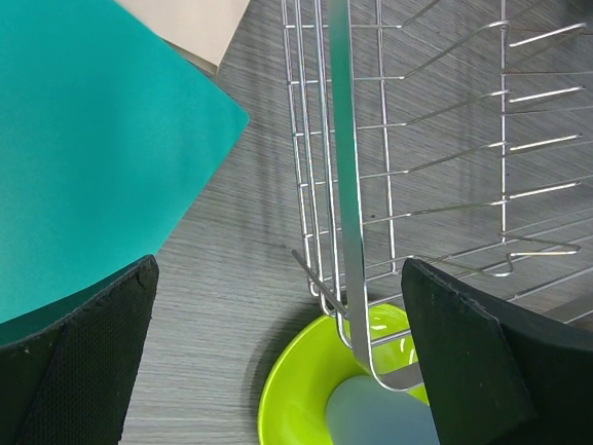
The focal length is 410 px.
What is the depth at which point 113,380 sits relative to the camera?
0.358 ft

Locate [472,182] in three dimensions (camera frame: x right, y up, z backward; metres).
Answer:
(0.147, 0.034, -0.338)

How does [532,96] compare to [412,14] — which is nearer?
[412,14]

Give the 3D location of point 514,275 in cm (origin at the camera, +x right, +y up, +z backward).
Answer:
(20.3, -5.0, -37.5)

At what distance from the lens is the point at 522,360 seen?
0.077 meters

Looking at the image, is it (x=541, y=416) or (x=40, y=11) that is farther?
(x=40, y=11)

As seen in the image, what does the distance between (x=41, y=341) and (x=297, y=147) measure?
8.20 inches

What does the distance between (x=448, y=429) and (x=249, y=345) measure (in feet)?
0.607

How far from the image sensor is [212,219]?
0.836 feet

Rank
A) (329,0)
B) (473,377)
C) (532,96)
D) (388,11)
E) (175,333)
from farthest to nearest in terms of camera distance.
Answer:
(532,96) → (388,11) → (175,333) → (329,0) → (473,377)

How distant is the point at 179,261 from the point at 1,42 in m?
0.145

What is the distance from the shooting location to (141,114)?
0.729 ft

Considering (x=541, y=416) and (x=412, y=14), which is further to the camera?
(x=412, y=14)

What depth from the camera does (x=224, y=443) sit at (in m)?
0.280

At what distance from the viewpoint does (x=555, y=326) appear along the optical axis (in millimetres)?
84

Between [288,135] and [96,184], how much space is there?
12.1cm

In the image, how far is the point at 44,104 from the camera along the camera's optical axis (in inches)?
8.00

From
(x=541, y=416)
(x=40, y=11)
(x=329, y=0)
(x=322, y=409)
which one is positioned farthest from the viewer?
(x=322, y=409)

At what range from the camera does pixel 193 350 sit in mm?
262

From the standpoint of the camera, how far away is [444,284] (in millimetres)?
114

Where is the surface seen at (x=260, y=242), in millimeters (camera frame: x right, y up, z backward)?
(-24, -13, -270)

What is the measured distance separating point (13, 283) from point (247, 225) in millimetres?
132

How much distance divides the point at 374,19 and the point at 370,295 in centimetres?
20.2
